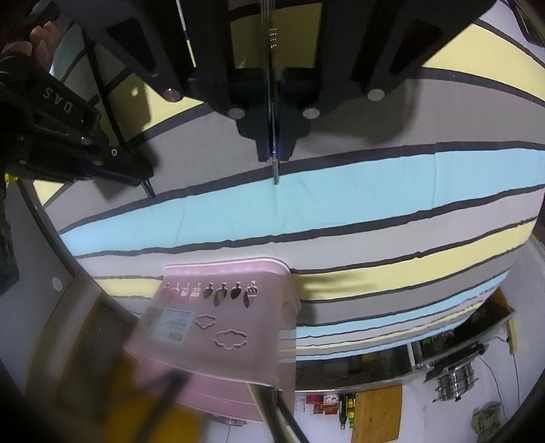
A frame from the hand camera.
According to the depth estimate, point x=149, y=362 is 14.0 cm from the camera.
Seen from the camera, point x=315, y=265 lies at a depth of 17.5 cm.
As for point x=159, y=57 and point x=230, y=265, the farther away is point x=230, y=265.
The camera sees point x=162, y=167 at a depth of 13.3 cm.
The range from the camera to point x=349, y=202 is 13.5 cm.
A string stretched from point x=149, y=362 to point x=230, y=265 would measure 14.4 cm.
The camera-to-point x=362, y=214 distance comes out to 13.9 cm.
